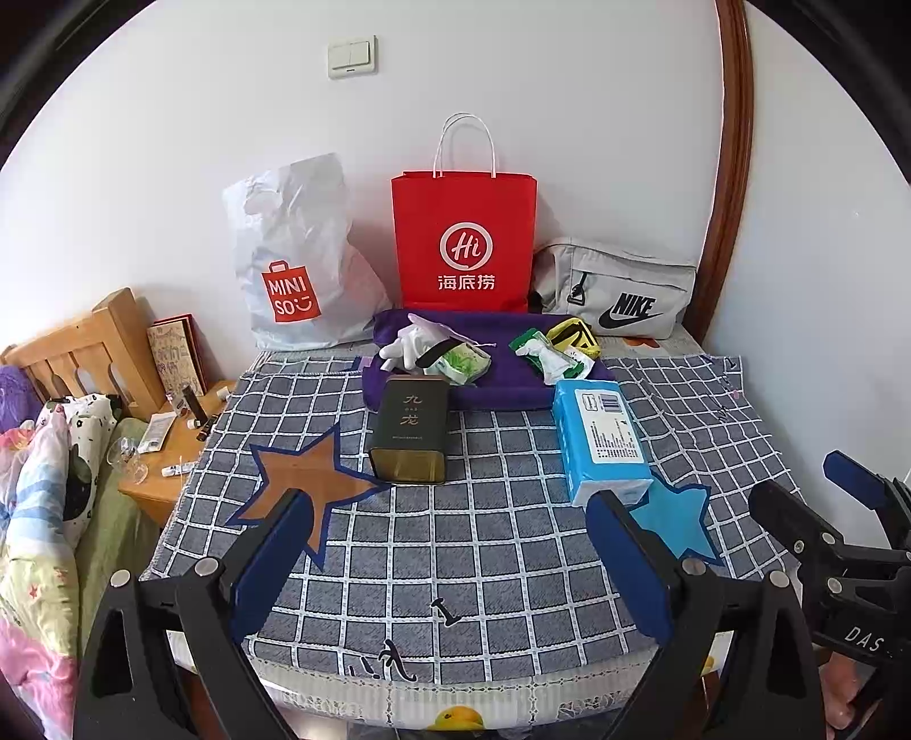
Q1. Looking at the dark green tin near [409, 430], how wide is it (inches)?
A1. 3.1 in

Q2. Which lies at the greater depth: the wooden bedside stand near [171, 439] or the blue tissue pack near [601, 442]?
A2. the wooden bedside stand

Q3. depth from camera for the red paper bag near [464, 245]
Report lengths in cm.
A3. 53.4 cm

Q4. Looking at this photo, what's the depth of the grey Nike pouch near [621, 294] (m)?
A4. 0.570 m

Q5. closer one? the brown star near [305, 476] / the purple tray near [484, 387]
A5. the brown star

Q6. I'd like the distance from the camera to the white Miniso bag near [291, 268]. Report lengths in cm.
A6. 45.0 cm

